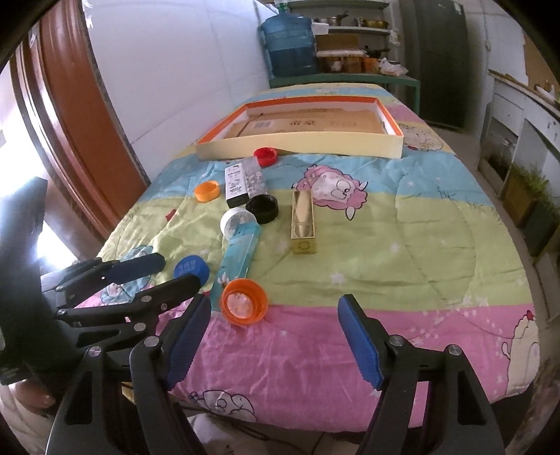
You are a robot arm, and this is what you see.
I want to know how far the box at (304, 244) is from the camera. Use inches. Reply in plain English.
The camera sees the box at (304, 244) at a depth of 6.3 in.
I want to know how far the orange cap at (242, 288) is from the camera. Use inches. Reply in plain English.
The camera sees the orange cap at (242, 288) at a depth of 5.4 in.
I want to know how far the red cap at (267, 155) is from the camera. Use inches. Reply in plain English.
The camera sees the red cap at (267, 155) at a depth of 10.9 in.
